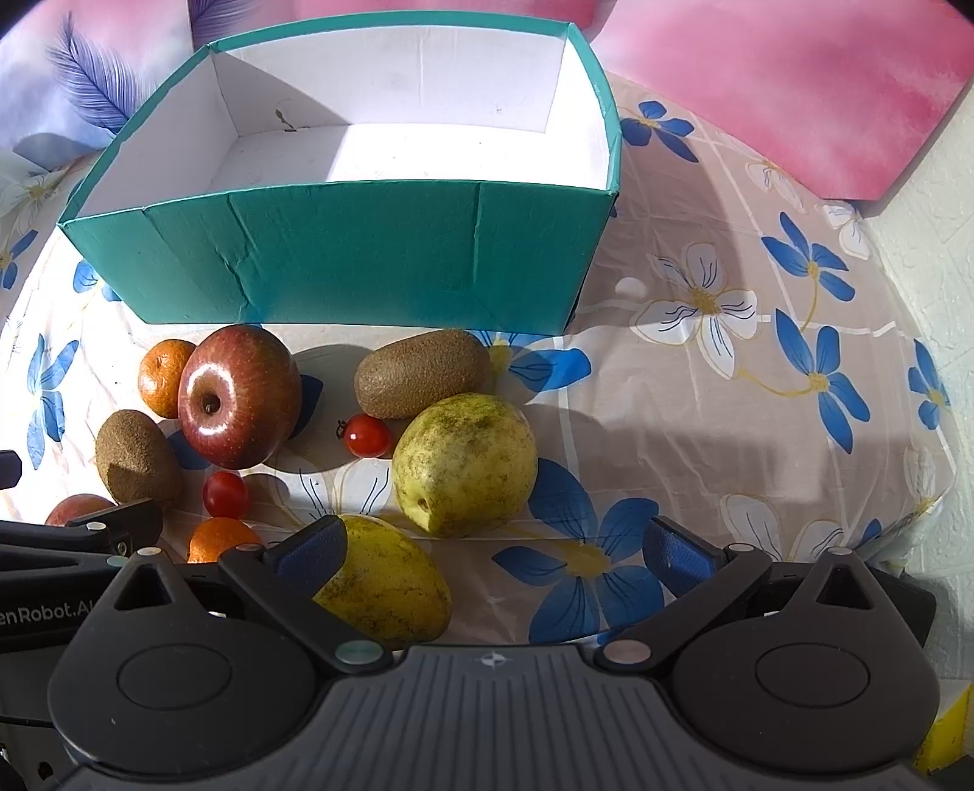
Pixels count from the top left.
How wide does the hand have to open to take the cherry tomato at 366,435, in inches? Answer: ~1.0 inches
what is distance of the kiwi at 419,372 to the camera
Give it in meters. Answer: ~0.197 meters
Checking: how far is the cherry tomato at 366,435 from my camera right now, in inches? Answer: ~8.3 inches
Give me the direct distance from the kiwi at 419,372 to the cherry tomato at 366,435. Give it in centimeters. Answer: ~4.2 centimeters
